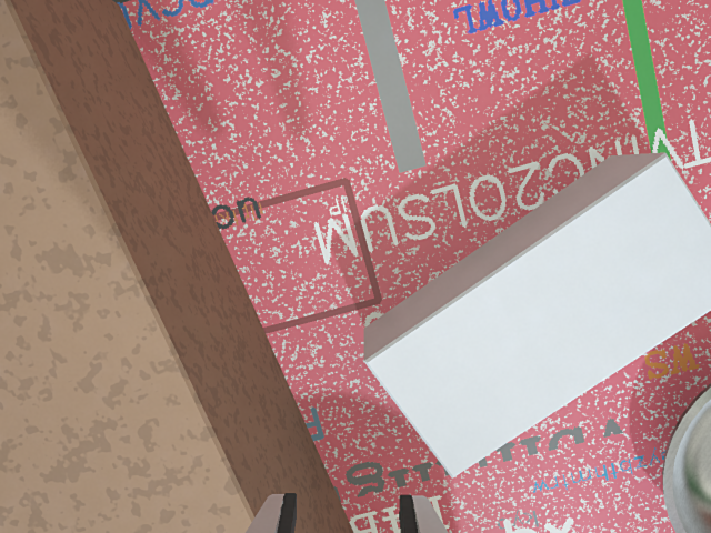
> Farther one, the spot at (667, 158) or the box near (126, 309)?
The spot at (667, 158)
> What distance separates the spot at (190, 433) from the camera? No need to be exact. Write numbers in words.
Thirteen centimetres
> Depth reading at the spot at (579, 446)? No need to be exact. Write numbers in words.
Twenty centimetres
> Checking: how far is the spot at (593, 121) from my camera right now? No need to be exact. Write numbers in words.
Nineteen centimetres
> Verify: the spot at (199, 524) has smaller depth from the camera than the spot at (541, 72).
Yep
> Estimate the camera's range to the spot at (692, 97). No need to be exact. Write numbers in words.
Eighteen centimetres
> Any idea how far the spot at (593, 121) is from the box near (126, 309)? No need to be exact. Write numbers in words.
Fifteen centimetres
